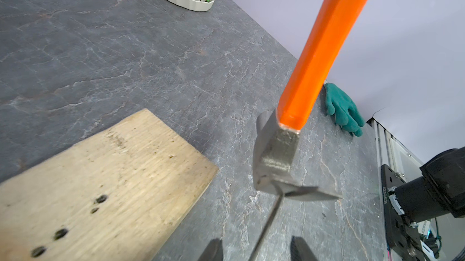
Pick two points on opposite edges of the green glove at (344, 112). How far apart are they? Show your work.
True size ≈ 12.8 cm
Opposite edges: (325, 90), (362, 133)
Apparent size = √((362 - 325)² + (133 - 90)²) = 57 px
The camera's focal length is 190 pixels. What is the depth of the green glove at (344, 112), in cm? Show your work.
Depth = focal length · true size / apparent size = 190 · 12.8 / 57 = 42.7 cm
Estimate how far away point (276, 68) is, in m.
0.432
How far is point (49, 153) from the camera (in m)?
0.140
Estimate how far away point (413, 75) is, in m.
0.494
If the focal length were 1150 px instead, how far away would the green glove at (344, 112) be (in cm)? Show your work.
Depth = focal length · true size / apparent size = 1150 · 12.8 / 57 = 258.2 cm
